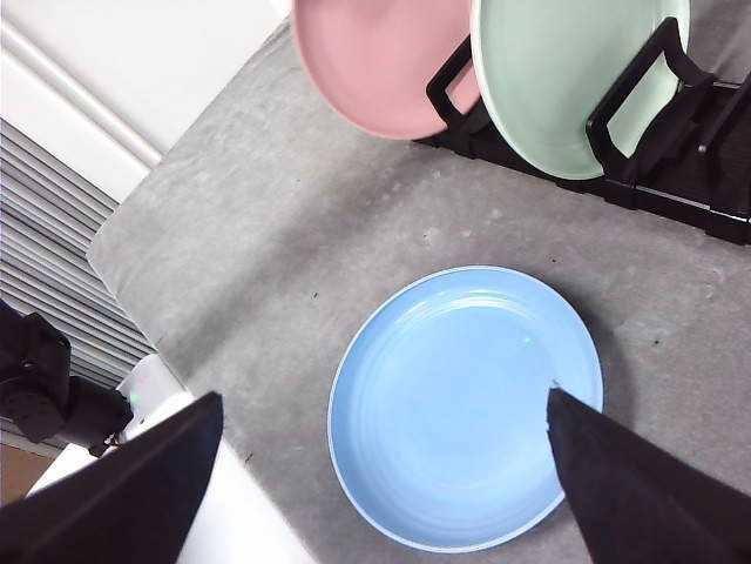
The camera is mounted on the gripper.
[request] To move the green plate at (548, 58) away from the middle of the image, do I slide it left or right?
[reply] Right.
[request] Would a gripper nudging the green plate at (548, 58) straight to the image's vertical midline push it left or right?
[reply] Left.
